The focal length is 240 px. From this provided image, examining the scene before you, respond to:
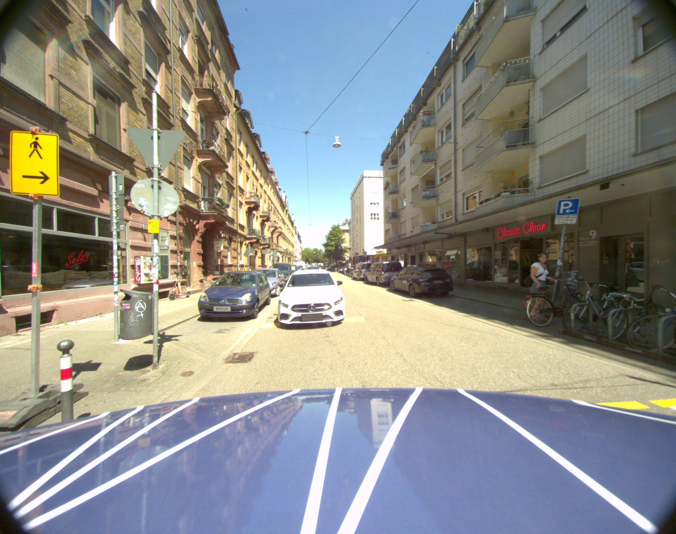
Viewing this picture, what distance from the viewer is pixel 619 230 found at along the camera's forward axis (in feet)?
25.3

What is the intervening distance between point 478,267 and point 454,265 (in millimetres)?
2569

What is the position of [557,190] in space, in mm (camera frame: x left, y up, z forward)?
(-8452, 3039, 9197)

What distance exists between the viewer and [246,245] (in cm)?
2256

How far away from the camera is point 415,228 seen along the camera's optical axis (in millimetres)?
22459

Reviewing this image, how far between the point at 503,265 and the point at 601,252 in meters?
4.43

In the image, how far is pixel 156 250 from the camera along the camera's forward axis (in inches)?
387

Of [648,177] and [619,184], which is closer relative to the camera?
[648,177]

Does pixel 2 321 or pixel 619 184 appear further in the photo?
pixel 619 184

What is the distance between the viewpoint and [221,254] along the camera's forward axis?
16.9 m

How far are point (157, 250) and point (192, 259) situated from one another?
3165 millimetres

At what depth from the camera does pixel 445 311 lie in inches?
332

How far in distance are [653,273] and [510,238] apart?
4.66 meters

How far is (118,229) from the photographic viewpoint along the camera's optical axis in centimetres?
807

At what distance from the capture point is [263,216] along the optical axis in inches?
1176

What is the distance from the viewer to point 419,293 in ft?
35.9

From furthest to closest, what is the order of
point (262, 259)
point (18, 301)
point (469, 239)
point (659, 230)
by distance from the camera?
point (262, 259) → point (469, 239) → point (659, 230) → point (18, 301)

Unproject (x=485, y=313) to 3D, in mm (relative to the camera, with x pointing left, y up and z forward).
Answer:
(-4921, -1466, 8014)

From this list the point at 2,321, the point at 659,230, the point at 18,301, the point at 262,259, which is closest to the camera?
the point at 2,321

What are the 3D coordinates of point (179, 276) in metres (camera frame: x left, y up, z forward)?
(7.34, -0.32, 10.92)

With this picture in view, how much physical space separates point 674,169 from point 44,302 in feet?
48.7

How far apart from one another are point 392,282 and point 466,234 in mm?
5632

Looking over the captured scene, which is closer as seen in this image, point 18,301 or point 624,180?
point 18,301
